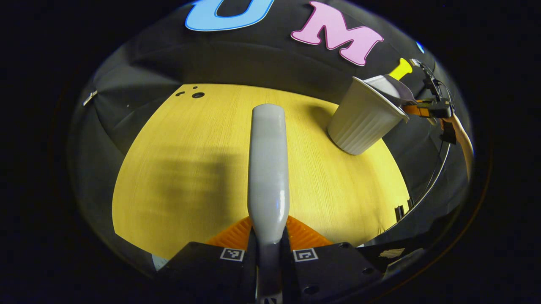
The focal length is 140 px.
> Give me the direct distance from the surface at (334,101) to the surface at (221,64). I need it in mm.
~611 millimetres.
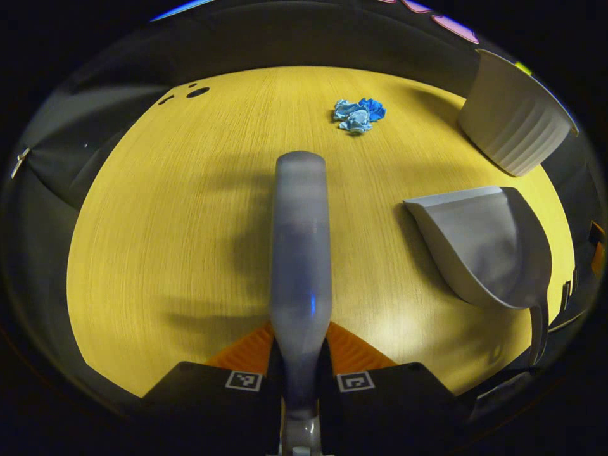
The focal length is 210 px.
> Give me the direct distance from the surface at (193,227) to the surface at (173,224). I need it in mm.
~25 millimetres.
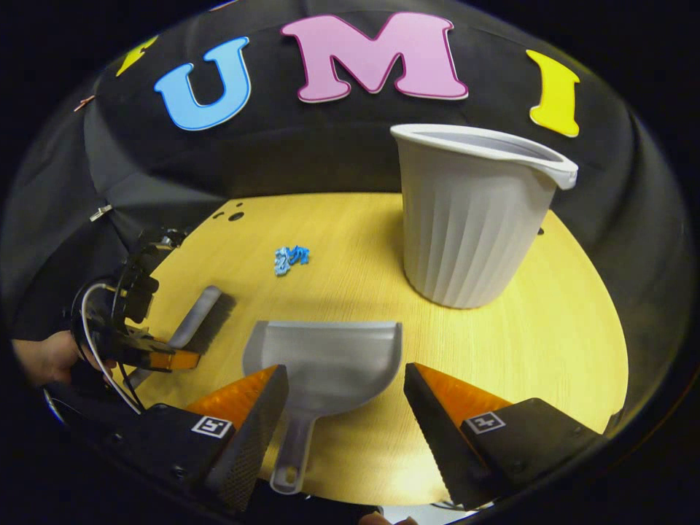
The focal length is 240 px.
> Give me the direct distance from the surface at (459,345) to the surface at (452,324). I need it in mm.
~38 millimetres.
